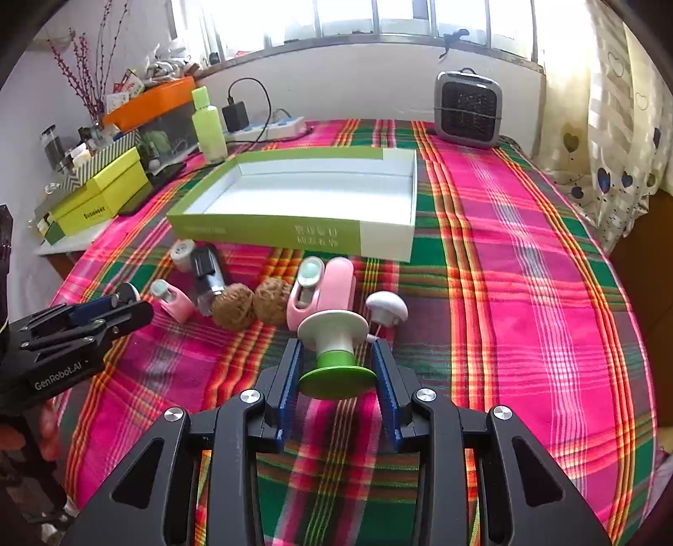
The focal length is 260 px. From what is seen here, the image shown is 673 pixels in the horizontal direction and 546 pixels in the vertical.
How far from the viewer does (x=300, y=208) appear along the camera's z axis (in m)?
0.251

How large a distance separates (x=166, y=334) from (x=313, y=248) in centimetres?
13.9

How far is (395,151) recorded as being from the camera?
25.9 cm

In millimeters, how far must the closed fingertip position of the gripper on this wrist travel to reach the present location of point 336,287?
42

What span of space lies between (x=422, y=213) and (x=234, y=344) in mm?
198

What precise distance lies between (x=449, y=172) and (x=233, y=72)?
63.5 cm

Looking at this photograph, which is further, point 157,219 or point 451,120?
point 451,120

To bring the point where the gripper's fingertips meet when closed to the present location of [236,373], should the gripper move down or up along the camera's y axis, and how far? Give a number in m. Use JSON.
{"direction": "down", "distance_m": 0.020}

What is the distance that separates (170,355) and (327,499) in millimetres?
142

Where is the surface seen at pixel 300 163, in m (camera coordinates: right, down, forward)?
(-0.042, -0.149, 0.299)

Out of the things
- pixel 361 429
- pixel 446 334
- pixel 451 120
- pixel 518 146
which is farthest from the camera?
pixel 518 146

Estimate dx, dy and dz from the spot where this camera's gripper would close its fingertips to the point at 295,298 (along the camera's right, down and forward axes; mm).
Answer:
(-24, -26, 26)

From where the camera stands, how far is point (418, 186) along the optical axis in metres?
0.266

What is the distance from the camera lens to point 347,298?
0.491 feet

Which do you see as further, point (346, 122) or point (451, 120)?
point (346, 122)

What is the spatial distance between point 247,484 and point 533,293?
0.209 m

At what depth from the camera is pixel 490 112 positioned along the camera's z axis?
0.968 feet

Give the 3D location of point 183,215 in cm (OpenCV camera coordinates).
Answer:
(-14.7, -6.5, 21.6)

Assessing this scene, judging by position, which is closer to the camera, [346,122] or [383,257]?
[383,257]

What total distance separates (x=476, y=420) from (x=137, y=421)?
0.649 ft

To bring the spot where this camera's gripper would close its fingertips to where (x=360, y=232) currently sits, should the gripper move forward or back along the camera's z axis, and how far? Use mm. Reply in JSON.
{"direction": "forward", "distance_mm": 51}

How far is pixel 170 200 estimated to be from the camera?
13.29 inches

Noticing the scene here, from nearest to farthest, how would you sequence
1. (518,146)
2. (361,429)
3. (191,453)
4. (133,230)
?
1. (191,453)
2. (361,429)
3. (133,230)
4. (518,146)

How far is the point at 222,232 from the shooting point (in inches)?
8.62

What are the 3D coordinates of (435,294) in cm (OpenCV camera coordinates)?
(7.0, 0.9, 16.8)

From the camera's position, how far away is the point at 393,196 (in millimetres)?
250

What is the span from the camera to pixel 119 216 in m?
0.349
